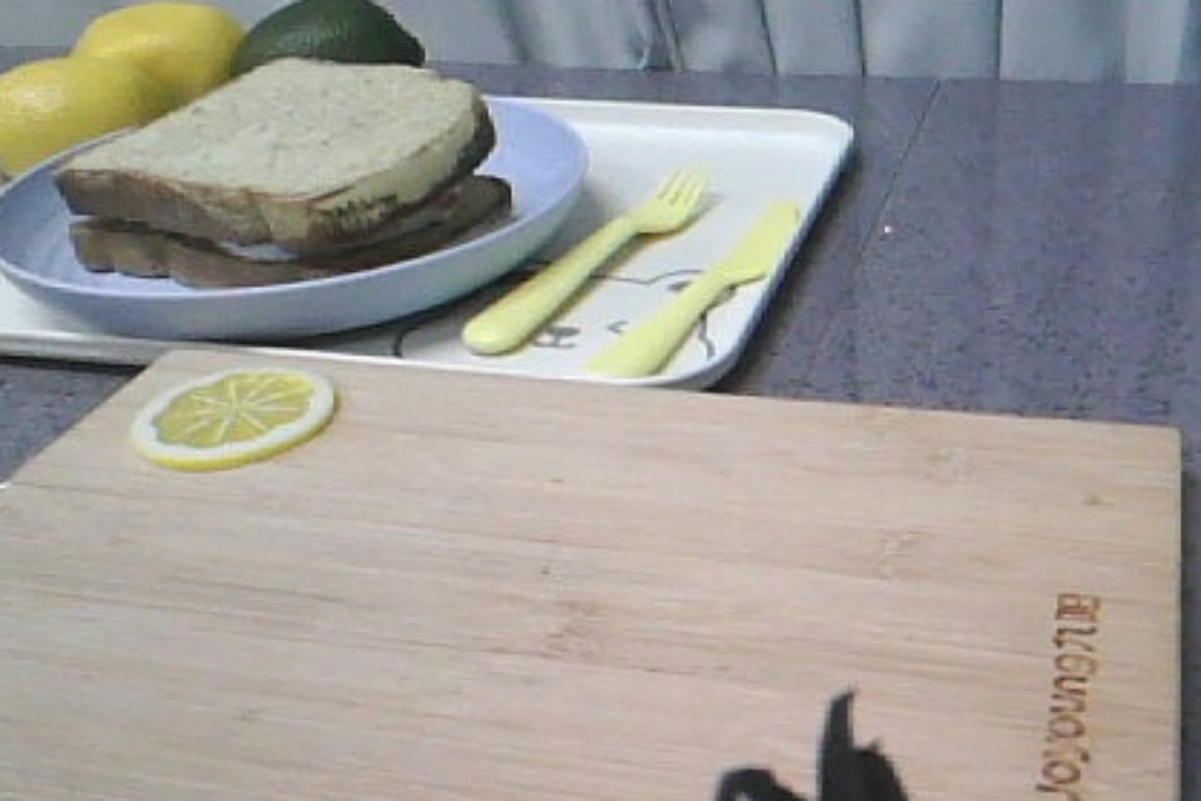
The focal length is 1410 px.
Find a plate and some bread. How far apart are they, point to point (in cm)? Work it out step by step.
Plate: at (541, 156), depth ≈ 61.4 cm
Bread: at (305, 150), depth ≈ 49.4 cm
Difference in the image plane ≈ 6.6 cm
Depth difference = 61.4 - 49.4 = 12.0 cm
Total distance = sqrt(difference in the image plane^2 + depth difference^2) = sqrt(6.6^2 + 12.0^2) = 13.7 cm
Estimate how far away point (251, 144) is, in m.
0.50
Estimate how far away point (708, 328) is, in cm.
50.0
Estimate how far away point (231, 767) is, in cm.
30.6
